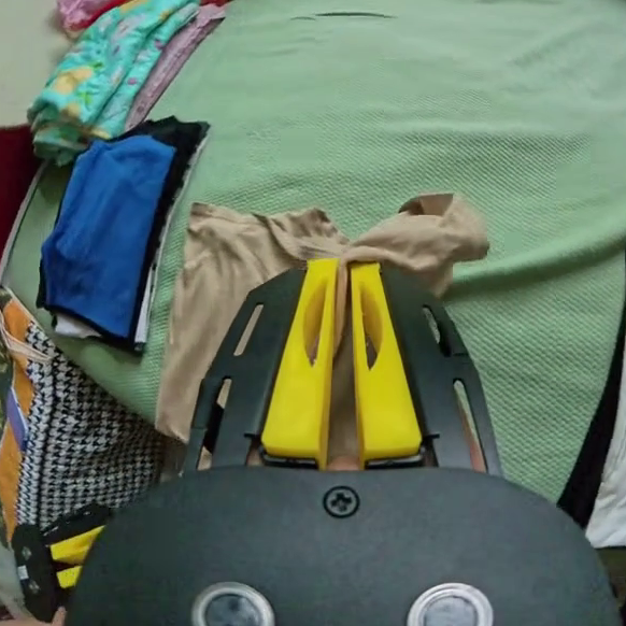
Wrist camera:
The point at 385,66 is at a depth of 16.3 in.
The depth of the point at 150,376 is 18.2 in.
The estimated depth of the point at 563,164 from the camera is 11.8 in.
